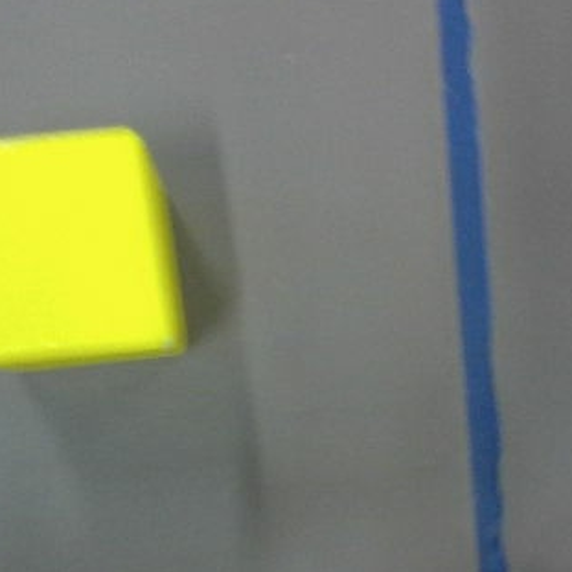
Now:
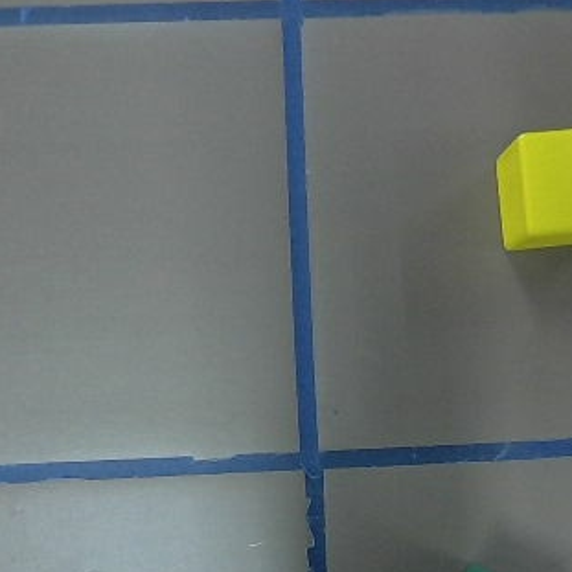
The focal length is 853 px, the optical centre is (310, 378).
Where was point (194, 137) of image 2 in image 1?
out of view
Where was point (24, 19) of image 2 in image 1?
out of view
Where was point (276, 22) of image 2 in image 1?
out of view
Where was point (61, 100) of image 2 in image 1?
out of view
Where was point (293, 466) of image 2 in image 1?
out of view
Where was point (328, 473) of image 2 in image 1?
out of view
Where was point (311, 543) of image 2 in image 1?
out of view
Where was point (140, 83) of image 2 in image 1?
out of view
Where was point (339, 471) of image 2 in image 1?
out of view
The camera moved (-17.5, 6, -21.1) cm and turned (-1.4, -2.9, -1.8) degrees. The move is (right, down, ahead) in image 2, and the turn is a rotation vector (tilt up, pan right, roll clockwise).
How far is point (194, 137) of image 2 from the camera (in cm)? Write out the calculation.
Same point in image 1: out of view, so can't triangulate
Estimated depth ≈ 45.2 cm
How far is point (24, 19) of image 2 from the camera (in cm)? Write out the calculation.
Same point in image 1: out of view, so can't triangulate
Estimated depth ≈ 44.8 cm
